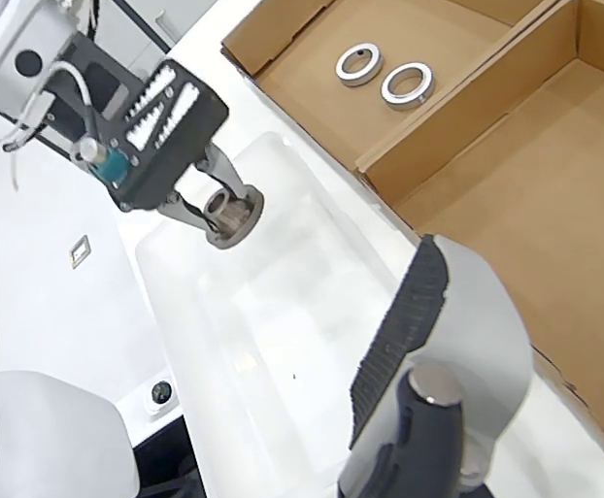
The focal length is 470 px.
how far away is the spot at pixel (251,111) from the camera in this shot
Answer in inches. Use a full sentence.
The spot at pixel (251,111) appears at a camera distance of 24.9 inches.
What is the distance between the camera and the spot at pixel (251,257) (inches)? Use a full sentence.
From where the picture was taken, the spot at pixel (251,257) is about 20.8 inches away.
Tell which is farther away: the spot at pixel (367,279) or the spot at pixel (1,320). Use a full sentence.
Of the spot at pixel (367,279) and the spot at pixel (1,320), the more distant from the viewpoint is the spot at pixel (1,320).
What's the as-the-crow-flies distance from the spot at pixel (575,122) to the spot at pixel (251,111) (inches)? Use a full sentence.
The spot at pixel (575,122) and the spot at pixel (251,111) are 14.4 inches apart.
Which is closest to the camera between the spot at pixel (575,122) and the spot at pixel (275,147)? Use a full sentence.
In this photo, of the spot at pixel (575,122) and the spot at pixel (275,147), the one closer to the camera is the spot at pixel (575,122).
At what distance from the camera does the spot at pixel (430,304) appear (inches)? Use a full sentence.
The range from the camera to the spot at pixel (430,304) is 3.6 inches.
